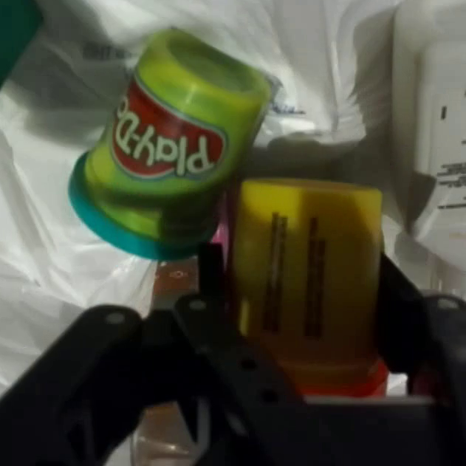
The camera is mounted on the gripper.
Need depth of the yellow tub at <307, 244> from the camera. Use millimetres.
139 millimetres
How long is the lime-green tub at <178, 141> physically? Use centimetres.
6.4 centimetres
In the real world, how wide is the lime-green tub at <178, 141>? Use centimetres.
3.8 centimetres
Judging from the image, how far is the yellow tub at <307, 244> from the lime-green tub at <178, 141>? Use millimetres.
43 millimetres
